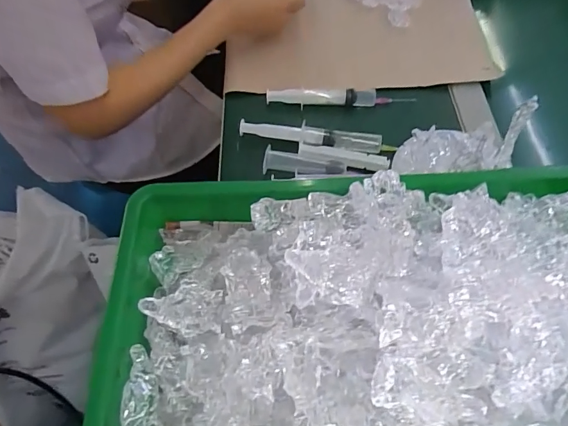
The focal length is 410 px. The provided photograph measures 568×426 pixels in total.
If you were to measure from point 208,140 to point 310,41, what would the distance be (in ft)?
0.798

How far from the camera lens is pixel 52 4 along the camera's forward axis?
0.421 m

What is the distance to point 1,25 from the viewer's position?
417 mm

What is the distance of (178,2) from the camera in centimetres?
96.5

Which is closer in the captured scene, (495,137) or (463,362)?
(463,362)

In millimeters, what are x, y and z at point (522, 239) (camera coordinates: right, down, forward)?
(170, 19, 295)

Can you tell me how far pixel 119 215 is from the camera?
79.7 cm

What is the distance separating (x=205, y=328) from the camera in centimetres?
31.7

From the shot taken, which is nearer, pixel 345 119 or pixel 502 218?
pixel 502 218

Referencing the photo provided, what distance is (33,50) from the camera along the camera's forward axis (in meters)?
0.441

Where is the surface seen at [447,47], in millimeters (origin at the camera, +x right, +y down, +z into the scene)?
(302, -306, 764)

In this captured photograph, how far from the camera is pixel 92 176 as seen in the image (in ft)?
2.252

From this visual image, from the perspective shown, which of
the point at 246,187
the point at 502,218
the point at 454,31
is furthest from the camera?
the point at 454,31

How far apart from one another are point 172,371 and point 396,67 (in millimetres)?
714

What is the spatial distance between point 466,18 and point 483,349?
0.653m

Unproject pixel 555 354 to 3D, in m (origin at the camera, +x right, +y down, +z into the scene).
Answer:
(0.174, 0.091, 0.265)

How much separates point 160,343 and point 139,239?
9.3cm

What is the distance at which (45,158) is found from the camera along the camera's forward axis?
2.151ft

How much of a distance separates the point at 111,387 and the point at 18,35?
0.370 metres

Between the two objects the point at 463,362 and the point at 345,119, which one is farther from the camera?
the point at 345,119

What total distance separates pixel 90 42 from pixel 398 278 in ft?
1.340

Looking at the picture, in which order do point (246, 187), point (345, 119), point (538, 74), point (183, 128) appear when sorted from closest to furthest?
1. point (246, 187)
2. point (345, 119)
3. point (183, 128)
4. point (538, 74)

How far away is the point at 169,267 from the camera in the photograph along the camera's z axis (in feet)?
1.160
